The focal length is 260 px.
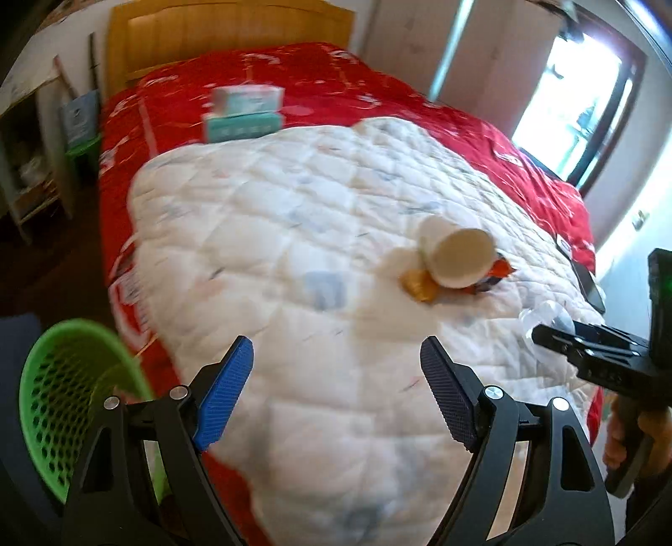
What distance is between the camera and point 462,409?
66 mm

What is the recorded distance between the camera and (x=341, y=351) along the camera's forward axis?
0.614ft

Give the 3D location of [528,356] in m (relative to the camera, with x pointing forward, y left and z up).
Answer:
(0.226, -0.218, -0.097)

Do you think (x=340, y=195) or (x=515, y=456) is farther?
(x=340, y=195)

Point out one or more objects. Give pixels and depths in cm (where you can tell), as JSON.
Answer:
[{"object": "paper cup", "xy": [455, 256], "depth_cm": 23.9}, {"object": "green mesh trash basket", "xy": [63, 390]}]

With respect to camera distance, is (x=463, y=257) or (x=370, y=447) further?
(x=463, y=257)

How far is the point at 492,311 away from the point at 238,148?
435mm

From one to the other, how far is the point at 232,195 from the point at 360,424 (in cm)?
26.9

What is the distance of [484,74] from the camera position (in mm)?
1211

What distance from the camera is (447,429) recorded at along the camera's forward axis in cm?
16.0

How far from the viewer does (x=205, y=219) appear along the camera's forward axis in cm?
24.4

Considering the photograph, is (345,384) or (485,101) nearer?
(345,384)

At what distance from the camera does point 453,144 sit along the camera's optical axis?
768 millimetres

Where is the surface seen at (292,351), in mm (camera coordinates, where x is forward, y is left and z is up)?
(175, 32, -56)

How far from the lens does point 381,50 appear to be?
1.59 meters

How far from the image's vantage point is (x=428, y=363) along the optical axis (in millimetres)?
100

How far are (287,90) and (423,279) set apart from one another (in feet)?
3.07

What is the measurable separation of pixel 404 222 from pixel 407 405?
242 mm
